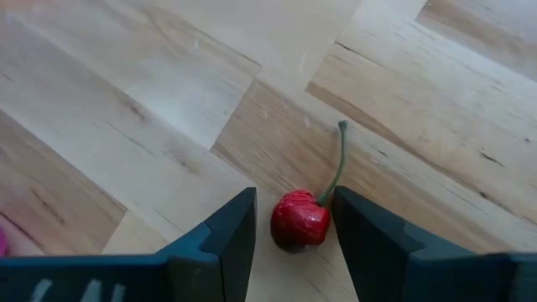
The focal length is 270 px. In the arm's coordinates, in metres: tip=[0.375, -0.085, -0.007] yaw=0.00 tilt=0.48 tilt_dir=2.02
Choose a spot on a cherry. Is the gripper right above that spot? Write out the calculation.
Cherry: pixel (299, 221)
Going straight down, the gripper lands at: (301, 199)
Error right in the picture ≈ 0.000 m
Error up in the picture ≈ -0.008 m
Picture right, in the arm's axes = (cos(yaw), sin(yaw)) = (cos(0.00), sin(0.00)) = (1.000, 0.000)
Picture up, in the arm's axes = (-sin(yaw), cos(yaw)) = (0.000, 1.000)
Move = error right * picture right + error up * picture up = 0.000 * (1.000, 0.000) + (-0.008) * (0.000, 1.000) = (0.000, -0.008) m
Goal = tip + move = (0.375, -0.085) + (0.000, -0.008) = (0.375, -0.093) m
Length of the move = sqrt(0.000^2 + (-0.008)^2) = 0.008 m
Lined up (within 0.02 m)? 0.008 < 0.02, so yes
